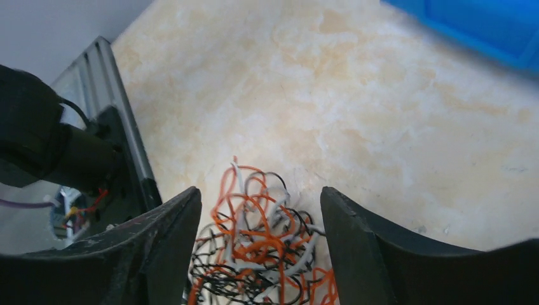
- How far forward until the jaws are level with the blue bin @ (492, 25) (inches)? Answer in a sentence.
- The remaining forward travel before the fingers are even with the blue bin @ (492, 25) is 2.9 in.
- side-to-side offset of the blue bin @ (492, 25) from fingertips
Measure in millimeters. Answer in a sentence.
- The left/right displacement of the blue bin @ (492, 25) relative to the tool tip is 130 mm right.
